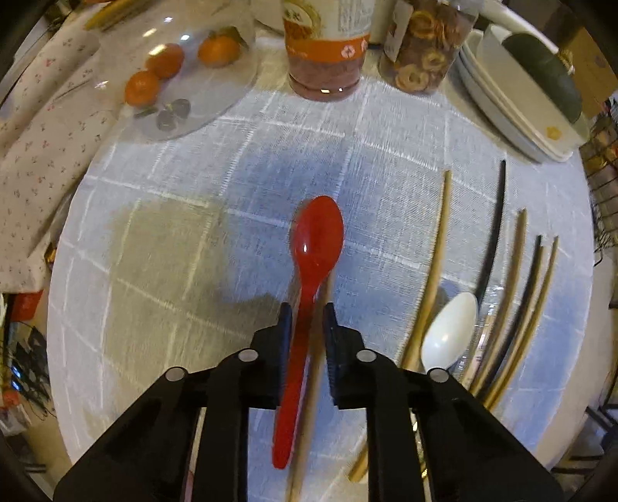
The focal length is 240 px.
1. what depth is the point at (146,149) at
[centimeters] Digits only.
15.2
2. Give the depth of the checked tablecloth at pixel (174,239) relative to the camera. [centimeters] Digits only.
14.1
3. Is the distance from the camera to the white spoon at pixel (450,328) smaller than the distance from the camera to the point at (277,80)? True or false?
true
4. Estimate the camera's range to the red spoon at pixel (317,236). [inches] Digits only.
5.1
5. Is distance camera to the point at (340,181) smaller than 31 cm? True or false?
true
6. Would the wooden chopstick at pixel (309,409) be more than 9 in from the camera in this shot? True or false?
false
